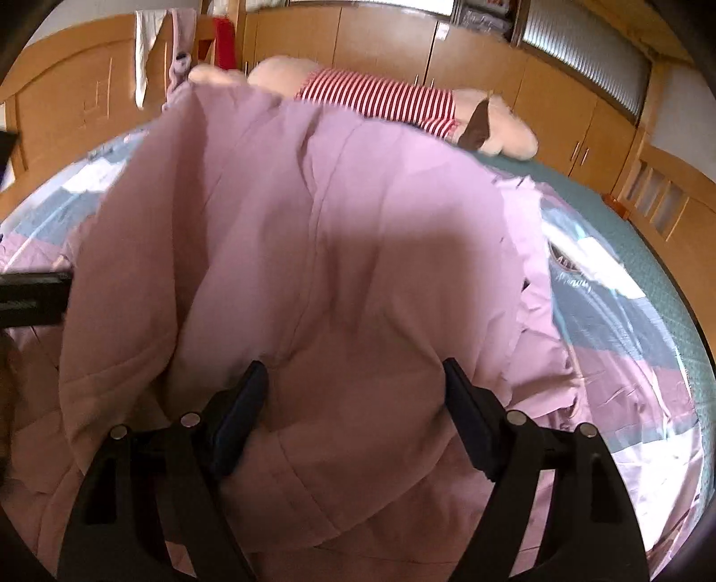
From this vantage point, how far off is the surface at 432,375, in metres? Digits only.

0.102

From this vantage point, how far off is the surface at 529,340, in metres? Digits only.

0.172

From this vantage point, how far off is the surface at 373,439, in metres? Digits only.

0.089

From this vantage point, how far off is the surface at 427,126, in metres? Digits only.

0.719

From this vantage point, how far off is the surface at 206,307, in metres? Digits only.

0.105

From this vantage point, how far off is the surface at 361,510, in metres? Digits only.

0.075

